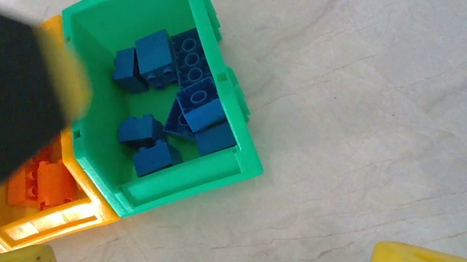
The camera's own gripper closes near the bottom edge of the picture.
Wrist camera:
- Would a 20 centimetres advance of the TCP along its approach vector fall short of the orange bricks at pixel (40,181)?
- No
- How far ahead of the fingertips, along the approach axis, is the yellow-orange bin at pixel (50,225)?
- Roughly 13.2 centimetres
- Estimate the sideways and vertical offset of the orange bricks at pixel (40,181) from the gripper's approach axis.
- 15.5 centimetres to the left, 8.6 centimetres down
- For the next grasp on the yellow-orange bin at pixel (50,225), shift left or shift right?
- Left
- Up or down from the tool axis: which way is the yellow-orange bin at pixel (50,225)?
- Down
